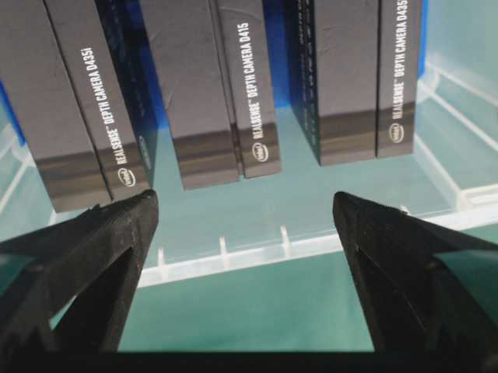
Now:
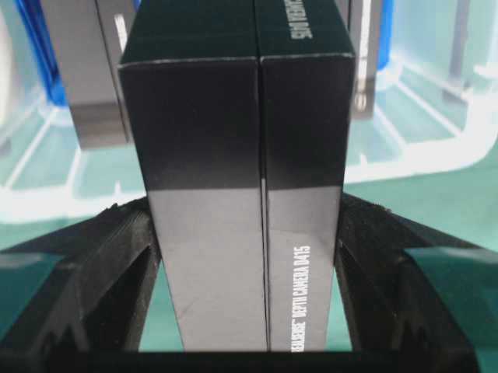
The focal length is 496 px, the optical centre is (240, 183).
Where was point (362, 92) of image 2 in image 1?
[399, 120]
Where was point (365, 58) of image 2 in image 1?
[401, 78]
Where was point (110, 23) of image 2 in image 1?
[74, 58]
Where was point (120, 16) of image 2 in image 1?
[87, 49]
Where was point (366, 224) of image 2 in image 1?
on the gripper
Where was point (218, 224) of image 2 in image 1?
out of view
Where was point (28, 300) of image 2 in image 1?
on the gripper
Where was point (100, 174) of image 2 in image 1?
hidden
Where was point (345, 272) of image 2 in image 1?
on the gripper
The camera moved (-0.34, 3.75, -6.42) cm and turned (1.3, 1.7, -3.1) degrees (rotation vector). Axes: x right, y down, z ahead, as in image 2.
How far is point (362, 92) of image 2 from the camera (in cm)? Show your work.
Same point in image 1: (399, 120)
Lens distortion: small
Without the rotation = (399, 120) rotated by (-1.3, -1.7, 3.1) degrees = (385, 140)
Disparity in y = 140 − 92 = 48 px
Pixels from centre = 140 − 183 = -43 px
Depth = (focal length × move down − pixels from centre × move ahead) ÷ disparity = (496 × 3.75 − (-43) × (-6.42)) ÷ 48 = (1860 − 276.06) ÷ 48 = 1583.94 ÷ 48 = 33.0 cm
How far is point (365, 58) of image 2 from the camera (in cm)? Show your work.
Same point in image 1: (401, 78)
Lens distortion: small
Without the rotation = (401, 78) rotated by (-1.3, -1.7, 3.1) degrees = (389, 99)
Disparity in y = 99 − 58 = 41 px
Pixels from centre = 99 − 183 = -84 px
Depth = (focal length × move down − pixels from centre × move ahead) ÷ disparity = (496 × 3.75 − (-84) × (-6.42)) ÷ 41 = (1860 − 539.28) ÷ 41 = 1320.72 ÷ 41 = 32.2 cm
